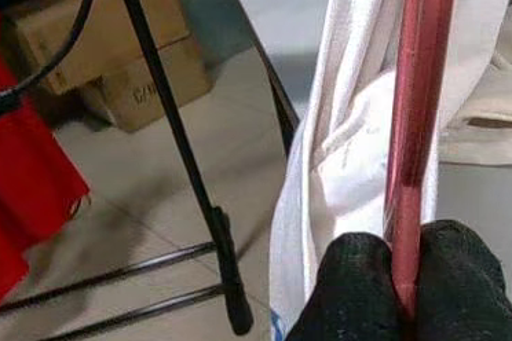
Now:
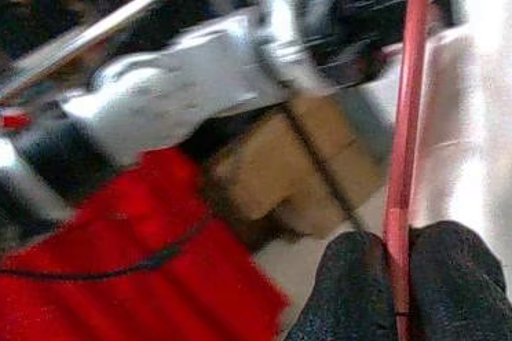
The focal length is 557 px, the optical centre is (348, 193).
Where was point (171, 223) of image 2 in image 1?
out of view
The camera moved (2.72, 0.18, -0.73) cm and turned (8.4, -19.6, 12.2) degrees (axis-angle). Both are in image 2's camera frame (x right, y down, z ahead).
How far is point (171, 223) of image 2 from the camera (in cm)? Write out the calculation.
Same point in image 1: out of view, so can't triangulate
Depth ≈ 102.5 cm
